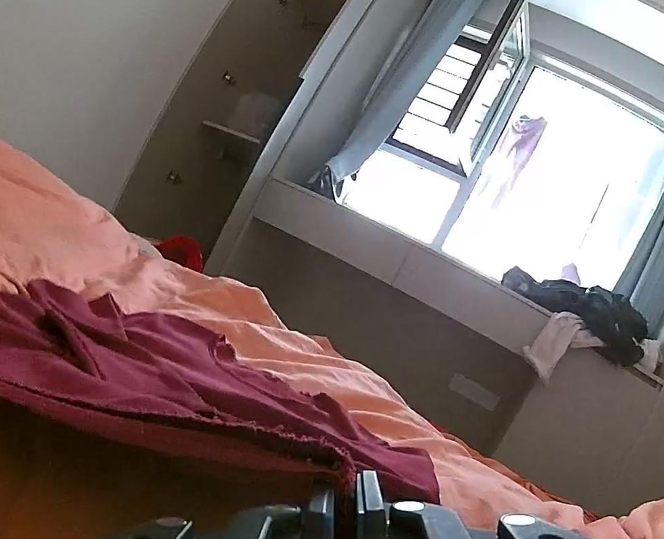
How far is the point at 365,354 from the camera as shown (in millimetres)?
2581

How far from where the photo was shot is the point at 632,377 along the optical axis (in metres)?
1.702

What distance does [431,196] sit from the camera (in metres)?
2.807

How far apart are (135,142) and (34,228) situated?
1.555 m

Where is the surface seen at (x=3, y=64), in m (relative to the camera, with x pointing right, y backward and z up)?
(-1.163, -1.462, 0.804)

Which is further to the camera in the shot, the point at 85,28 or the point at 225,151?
the point at 225,151

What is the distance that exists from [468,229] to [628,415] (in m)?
1.473

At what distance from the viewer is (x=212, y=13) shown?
2219 millimetres

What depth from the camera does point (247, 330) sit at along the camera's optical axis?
0.784 m

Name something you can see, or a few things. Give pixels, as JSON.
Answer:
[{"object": "bright window", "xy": [564, 162]}]

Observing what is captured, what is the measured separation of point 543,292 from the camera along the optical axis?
76.71 inches

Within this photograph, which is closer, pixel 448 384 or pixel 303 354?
pixel 303 354

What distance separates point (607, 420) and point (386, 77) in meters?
2.074

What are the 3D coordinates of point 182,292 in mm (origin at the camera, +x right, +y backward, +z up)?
(-270, -899, -35)

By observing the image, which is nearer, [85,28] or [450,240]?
[85,28]

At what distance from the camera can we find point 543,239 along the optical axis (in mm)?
2806

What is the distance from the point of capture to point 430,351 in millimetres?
2491

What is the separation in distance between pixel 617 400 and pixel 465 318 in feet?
2.273
